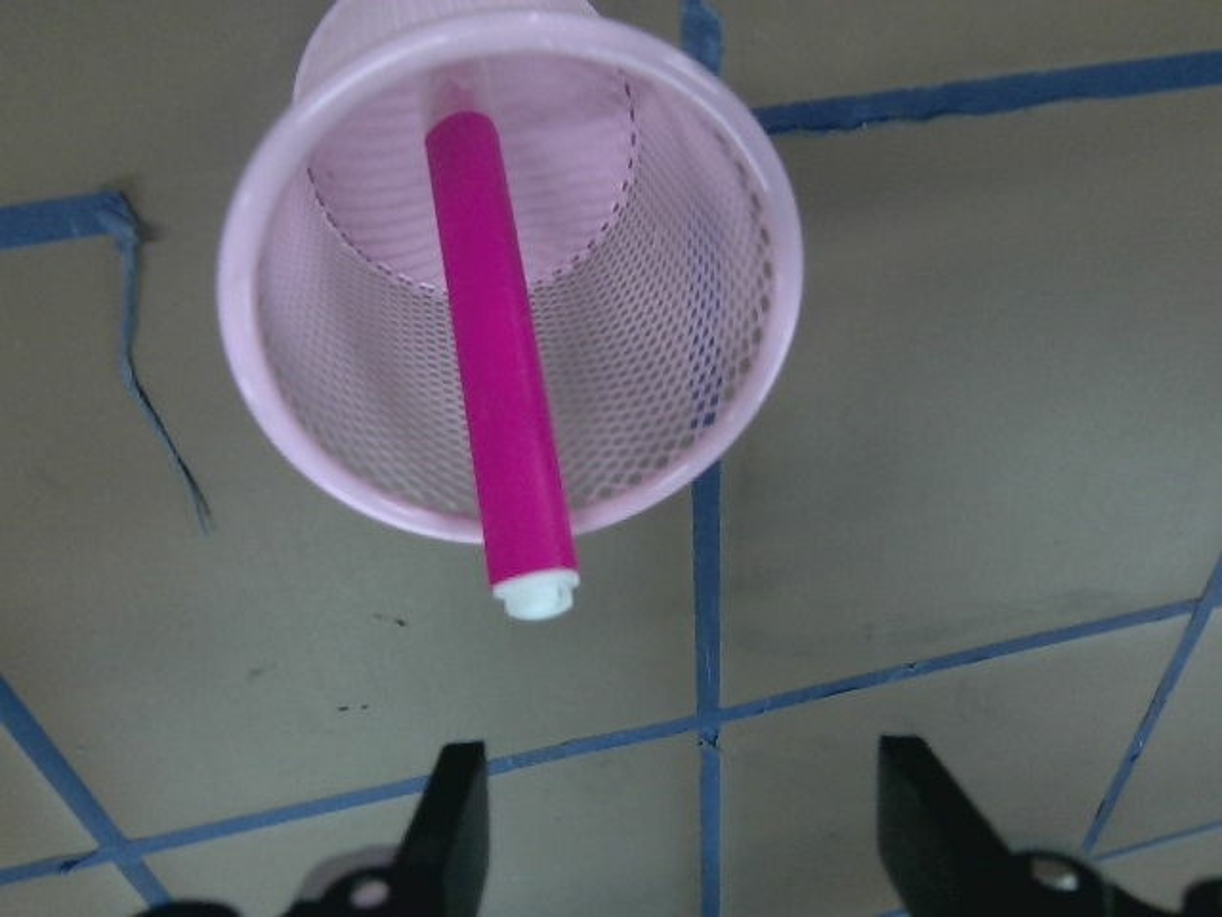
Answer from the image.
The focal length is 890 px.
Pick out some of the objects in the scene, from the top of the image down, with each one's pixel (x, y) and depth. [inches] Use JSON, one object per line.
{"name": "pink mesh cup", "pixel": [655, 226], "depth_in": 7.9}
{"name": "magenta marker", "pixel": [531, 554], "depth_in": 5.7}

